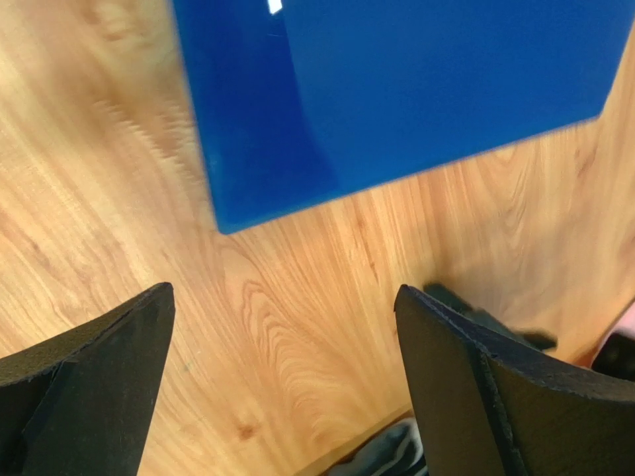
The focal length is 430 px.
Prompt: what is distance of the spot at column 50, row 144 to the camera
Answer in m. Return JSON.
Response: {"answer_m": 0.180}

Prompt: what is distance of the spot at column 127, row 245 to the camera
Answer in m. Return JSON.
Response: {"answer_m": 0.216}

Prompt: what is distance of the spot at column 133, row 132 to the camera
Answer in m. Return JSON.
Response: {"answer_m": 0.195}

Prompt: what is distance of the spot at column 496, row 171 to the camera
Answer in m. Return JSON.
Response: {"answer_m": 0.325}

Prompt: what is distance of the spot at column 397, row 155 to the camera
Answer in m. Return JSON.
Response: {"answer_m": 0.275}

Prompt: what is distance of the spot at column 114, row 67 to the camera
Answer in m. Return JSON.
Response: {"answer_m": 0.180}

